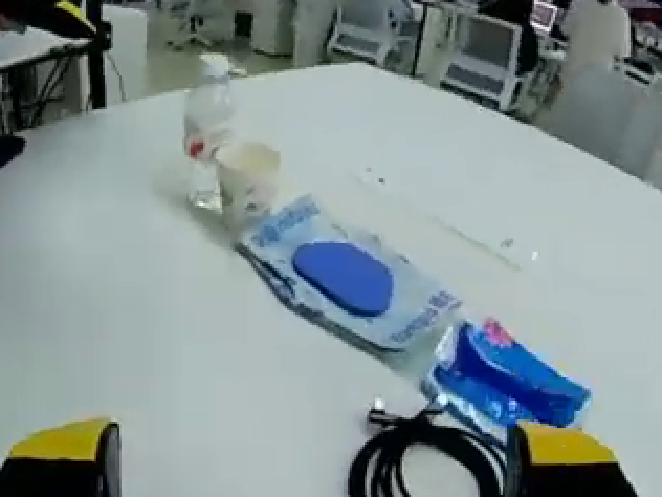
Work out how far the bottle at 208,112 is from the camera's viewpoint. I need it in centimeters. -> 45.1cm.
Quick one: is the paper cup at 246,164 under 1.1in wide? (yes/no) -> No.
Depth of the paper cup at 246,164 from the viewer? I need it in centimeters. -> 46.2cm.
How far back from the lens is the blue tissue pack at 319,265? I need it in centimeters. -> 43.3cm.
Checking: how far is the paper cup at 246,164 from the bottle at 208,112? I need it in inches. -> 2.7in.
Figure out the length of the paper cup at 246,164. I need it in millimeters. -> 86mm.
